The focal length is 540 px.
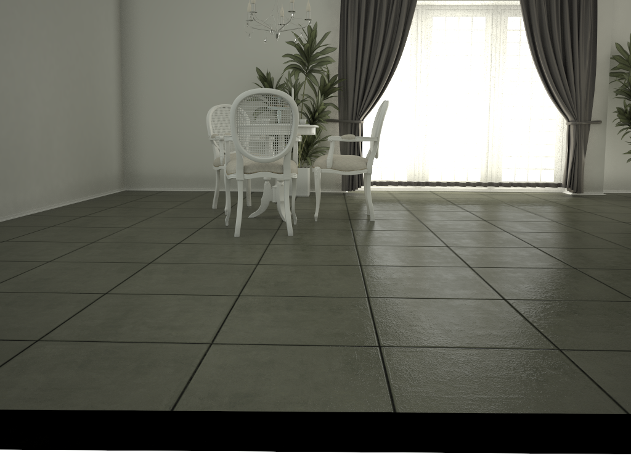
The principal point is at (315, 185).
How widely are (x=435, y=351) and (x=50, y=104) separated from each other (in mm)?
4887

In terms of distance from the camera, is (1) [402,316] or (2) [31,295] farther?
(2) [31,295]

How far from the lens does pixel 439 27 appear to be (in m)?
7.02

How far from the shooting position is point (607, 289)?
262 cm

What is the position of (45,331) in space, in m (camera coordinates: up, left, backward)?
(-0.54, 1.00, -2.01)

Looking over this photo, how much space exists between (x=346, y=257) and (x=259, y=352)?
60.4 inches

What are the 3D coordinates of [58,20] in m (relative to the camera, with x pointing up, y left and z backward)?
(1.69, 2.63, -5.55)

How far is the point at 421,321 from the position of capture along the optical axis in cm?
215

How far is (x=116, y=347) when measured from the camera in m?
1.86

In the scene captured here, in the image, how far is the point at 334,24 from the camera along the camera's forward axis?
7108mm

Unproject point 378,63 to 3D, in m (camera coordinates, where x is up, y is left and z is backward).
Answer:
(1.56, -0.80, -6.97)

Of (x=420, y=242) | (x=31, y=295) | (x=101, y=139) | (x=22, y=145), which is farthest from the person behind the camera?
(x=101, y=139)

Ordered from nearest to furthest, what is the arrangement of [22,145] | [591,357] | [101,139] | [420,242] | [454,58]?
[591,357], [420,242], [22,145], [101,139], [454,58]

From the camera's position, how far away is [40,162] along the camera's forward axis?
5.25 metres

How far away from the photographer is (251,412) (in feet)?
5.33

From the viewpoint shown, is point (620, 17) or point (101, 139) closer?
point (101, 139)

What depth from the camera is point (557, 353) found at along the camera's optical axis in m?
1.83

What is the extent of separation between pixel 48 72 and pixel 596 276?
16.7 feet

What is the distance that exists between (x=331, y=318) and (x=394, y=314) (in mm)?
268

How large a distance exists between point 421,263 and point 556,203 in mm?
3664

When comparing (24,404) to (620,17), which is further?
(620,17)

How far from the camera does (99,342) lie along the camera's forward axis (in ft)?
6.25

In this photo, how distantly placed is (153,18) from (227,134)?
3.90 meters
